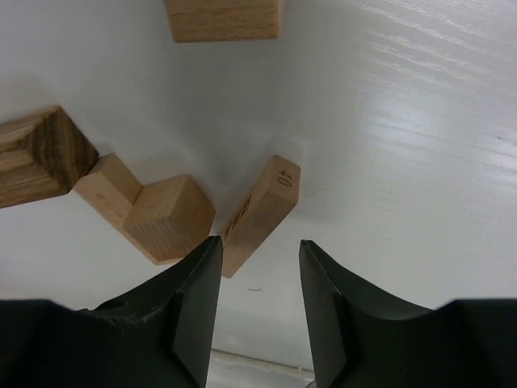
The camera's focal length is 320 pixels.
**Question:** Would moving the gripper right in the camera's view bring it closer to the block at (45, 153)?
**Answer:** no

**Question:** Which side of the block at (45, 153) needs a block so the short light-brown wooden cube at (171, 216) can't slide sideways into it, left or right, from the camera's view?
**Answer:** right

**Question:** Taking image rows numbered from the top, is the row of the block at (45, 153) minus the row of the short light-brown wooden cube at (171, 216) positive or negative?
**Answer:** negative

